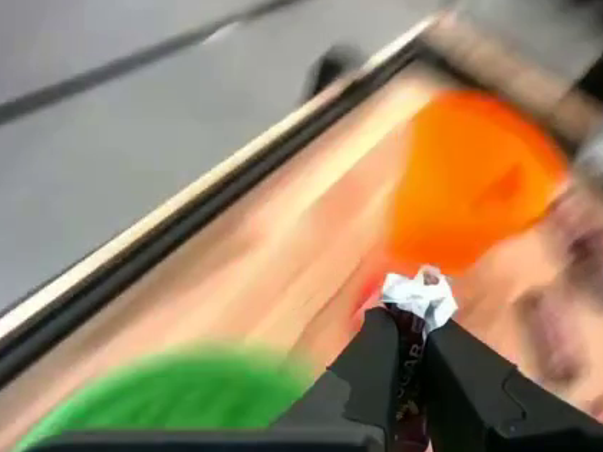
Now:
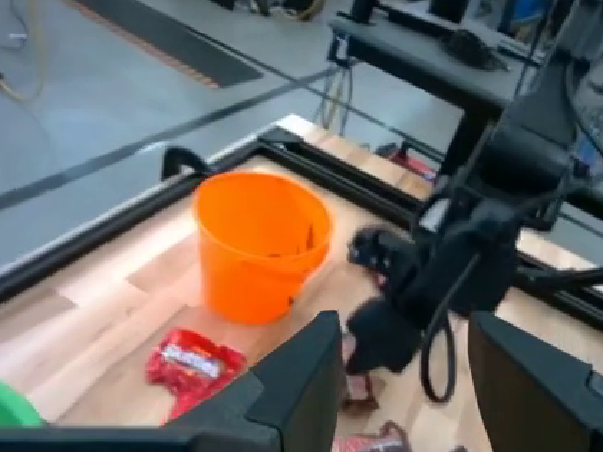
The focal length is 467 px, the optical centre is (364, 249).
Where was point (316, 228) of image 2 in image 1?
[527, 172]
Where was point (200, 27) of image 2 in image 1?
out of view
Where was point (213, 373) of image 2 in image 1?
hidden
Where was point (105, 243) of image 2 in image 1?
[278, 167]
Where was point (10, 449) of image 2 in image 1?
on the gripper
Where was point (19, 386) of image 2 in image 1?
[231, 333]
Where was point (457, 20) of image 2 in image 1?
out of view
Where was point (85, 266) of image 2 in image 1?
[263, 194]
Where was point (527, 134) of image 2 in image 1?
moved
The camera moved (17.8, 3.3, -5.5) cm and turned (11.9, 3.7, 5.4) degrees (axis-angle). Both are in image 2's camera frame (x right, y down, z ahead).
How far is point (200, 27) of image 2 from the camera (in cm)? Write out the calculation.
Match in image 1: out of view, so can't triangulate
Depth: about 345.4 cm
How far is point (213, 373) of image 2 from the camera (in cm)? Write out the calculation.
Match in image 1: hidden, so can't triangulate
Depth: about 44.6 cm
